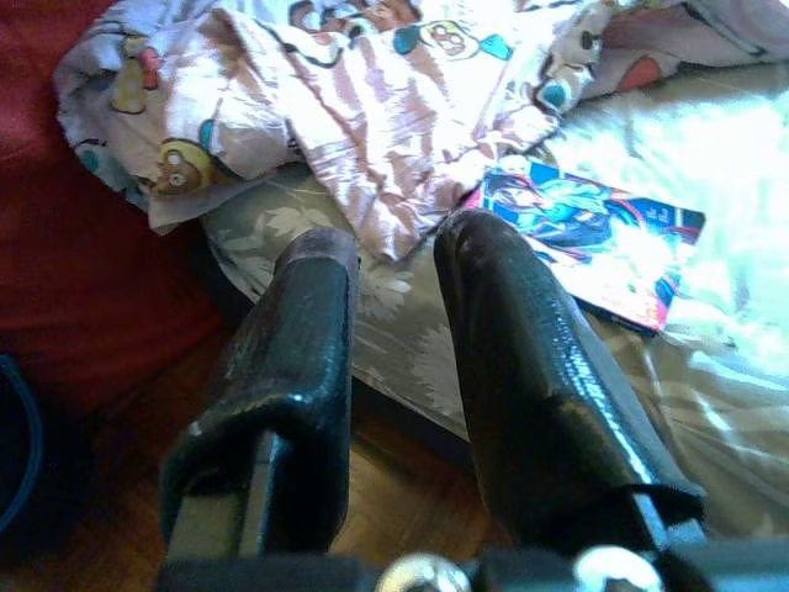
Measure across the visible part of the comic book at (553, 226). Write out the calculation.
Physical size ~ 19.5 cm
Edge pixels: (471, 195), (680, 275)
Size in pixels = sqrt((680 - 471)**2 + (275 - 195)**2) = 224 px
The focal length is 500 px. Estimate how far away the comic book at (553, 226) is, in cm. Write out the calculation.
Depth = focal length * physical size / size in pixels = 500 * 19.5 / 224 = 43.5 cm
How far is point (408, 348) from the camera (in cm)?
51.8
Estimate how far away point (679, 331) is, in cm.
38.8
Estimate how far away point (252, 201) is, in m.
0.543
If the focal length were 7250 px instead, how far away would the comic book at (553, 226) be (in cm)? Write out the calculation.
Depth = focal length * physical size / size in pixels = 7250 * 19.5 / 224 = 631.1 cm
